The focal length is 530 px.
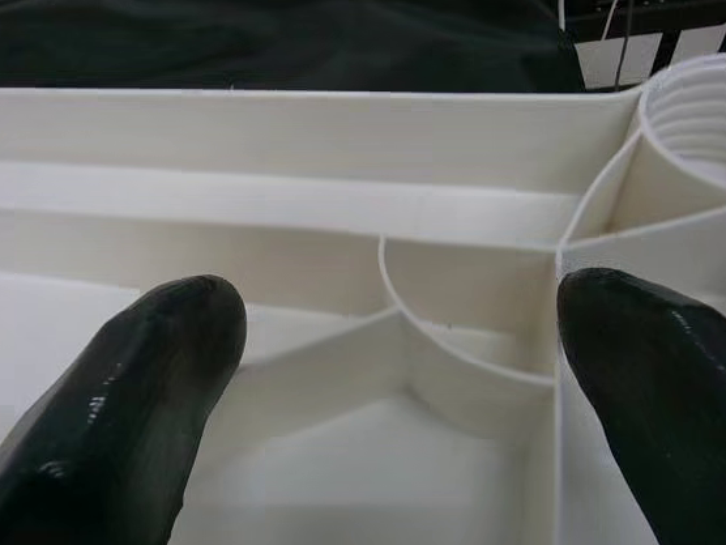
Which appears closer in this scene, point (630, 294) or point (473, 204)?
point (630, 294)

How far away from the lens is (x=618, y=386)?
84 millimetres

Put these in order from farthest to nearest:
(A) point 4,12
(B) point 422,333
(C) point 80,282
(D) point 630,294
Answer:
(A) point 4,12, (C) point 80,282, (B) point 422,333, (D) point 630,294

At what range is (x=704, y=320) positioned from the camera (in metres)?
0.070

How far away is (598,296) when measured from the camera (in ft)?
0.288

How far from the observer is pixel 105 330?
2.92 inches

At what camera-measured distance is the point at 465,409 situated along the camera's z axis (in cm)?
12.0

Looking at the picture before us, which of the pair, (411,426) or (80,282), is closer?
(411,426)

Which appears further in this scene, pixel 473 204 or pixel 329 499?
pixel 473 204

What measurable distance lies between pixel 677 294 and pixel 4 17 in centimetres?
34.8

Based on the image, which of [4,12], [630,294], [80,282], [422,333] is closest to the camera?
[630,294]

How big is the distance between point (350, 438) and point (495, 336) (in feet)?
0.140

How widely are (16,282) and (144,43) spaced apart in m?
0.155

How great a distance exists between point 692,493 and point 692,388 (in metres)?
0.013

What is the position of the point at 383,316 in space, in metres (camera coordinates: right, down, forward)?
(0.004, 0.010, 0.116)

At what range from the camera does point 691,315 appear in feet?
0.232

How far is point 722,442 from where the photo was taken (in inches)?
2.47

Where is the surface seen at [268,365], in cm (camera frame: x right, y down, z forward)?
(-2.0, 2.0, 11.4)

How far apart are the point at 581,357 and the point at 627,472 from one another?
0.066ft

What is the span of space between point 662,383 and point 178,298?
7.1 cm

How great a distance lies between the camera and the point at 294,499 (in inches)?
4.78

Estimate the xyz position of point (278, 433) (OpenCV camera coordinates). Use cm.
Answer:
(-2.0, 3.8, 12.6)

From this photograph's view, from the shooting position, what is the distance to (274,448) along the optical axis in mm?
127
